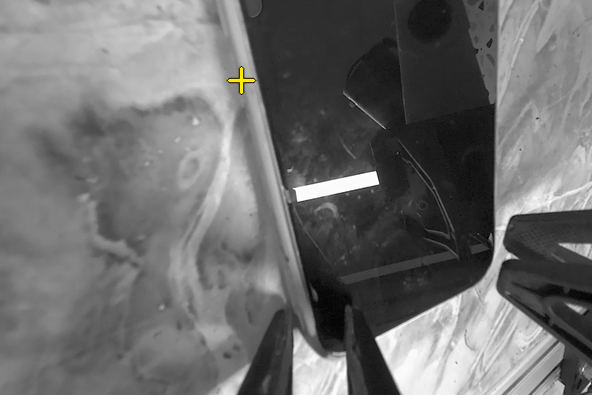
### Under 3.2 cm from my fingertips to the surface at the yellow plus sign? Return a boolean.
false

